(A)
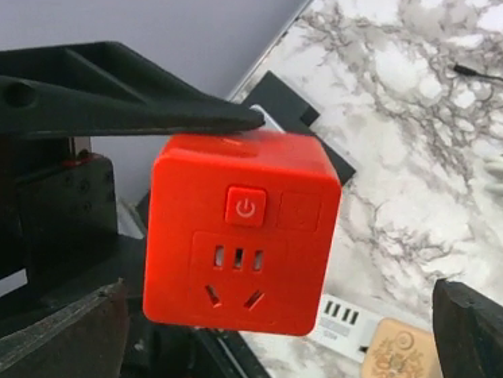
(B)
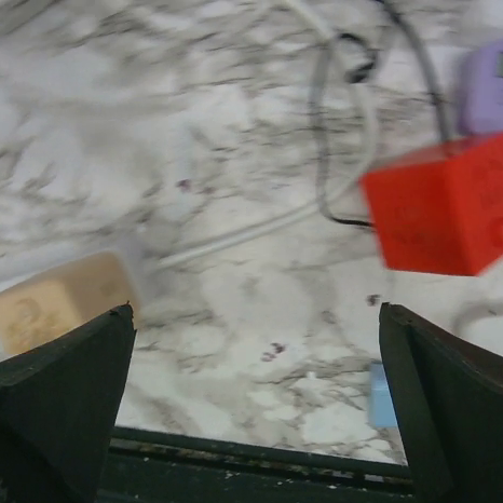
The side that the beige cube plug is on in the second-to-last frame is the right.
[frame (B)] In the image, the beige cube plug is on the left.
